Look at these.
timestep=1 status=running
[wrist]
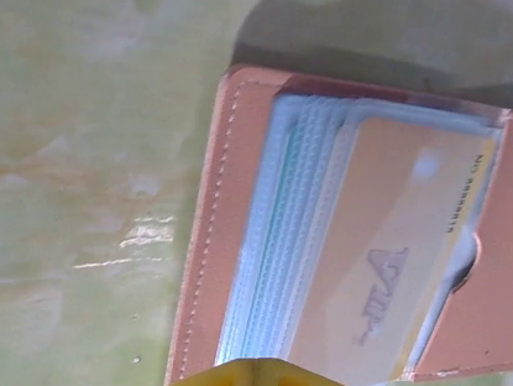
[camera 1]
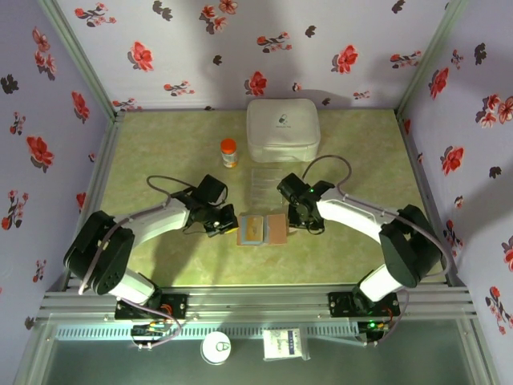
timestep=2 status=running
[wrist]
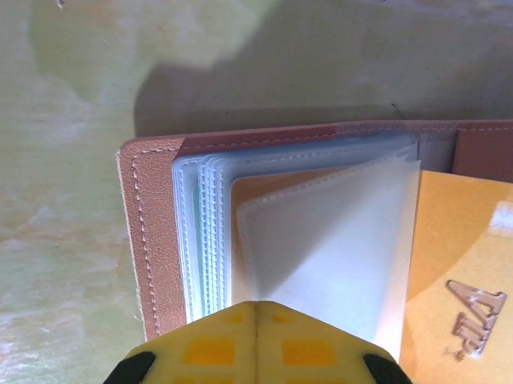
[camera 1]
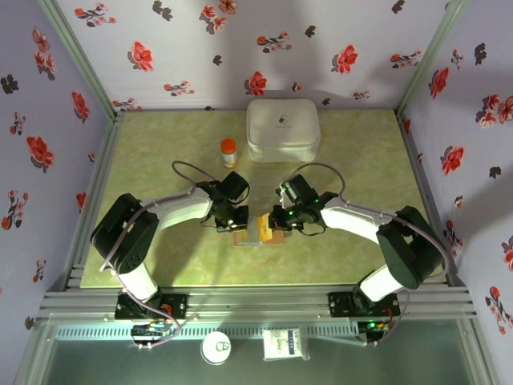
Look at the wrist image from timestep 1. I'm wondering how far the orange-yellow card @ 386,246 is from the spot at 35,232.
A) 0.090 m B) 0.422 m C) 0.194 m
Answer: A
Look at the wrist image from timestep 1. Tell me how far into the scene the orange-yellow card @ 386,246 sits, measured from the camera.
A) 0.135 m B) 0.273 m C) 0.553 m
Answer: A
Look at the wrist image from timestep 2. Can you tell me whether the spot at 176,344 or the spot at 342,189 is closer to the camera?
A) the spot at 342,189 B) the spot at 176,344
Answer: B
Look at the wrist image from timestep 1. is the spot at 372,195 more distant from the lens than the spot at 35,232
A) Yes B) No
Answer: A
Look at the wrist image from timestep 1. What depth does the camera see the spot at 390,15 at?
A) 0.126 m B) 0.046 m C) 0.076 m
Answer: A
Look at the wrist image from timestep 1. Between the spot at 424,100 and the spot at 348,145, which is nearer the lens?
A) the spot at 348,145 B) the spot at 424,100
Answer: A
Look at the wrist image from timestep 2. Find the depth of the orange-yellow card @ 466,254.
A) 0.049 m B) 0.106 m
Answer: B
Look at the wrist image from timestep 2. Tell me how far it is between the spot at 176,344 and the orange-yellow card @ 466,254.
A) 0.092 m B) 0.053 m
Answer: A
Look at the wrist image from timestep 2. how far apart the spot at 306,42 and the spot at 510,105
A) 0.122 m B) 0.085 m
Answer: B
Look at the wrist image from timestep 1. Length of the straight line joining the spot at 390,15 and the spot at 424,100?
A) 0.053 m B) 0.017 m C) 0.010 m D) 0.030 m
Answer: D
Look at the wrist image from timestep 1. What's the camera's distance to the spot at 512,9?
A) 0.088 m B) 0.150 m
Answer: B
